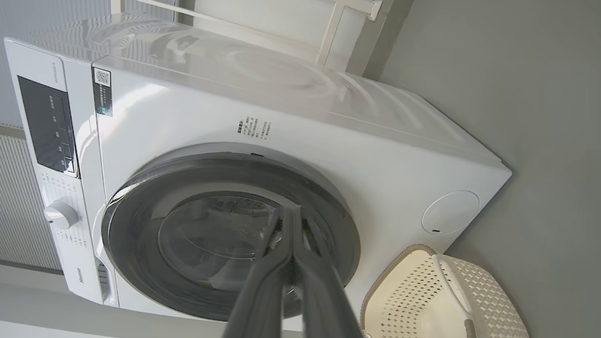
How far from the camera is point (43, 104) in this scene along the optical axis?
1.194 ft

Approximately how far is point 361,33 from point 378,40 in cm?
11.6

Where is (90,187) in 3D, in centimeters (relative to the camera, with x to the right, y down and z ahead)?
(-34.6, 3.0, 43.7)

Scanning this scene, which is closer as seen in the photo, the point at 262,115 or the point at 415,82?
the point at 262,115

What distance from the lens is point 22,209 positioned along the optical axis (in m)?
1.312

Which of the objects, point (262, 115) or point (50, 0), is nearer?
point (262, 115)

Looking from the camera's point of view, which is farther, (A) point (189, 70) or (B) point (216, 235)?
(B) point (216, 235)

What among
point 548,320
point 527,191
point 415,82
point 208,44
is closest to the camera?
point 548,320

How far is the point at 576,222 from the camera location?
0.381 meters

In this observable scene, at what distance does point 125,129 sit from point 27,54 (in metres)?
0.151

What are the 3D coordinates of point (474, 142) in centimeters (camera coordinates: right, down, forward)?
(33.2, -5.0, 54.4)

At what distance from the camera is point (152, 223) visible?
0.461 metres

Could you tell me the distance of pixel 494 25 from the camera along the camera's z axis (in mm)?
595

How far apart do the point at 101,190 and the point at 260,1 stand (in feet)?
2.894

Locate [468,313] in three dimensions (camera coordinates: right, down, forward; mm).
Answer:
(221, 191, 372)

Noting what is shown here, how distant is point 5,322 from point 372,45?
208.1 cm

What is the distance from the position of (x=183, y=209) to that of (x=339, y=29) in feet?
3.061

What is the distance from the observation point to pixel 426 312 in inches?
23.53

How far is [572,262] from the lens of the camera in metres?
0.374

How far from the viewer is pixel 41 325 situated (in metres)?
1.248

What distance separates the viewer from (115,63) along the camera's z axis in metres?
0.354

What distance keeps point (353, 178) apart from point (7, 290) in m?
1.975

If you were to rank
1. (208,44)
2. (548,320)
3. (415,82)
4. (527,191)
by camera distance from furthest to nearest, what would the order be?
(415,82) → (208,44) → (527,191) → (548,320)
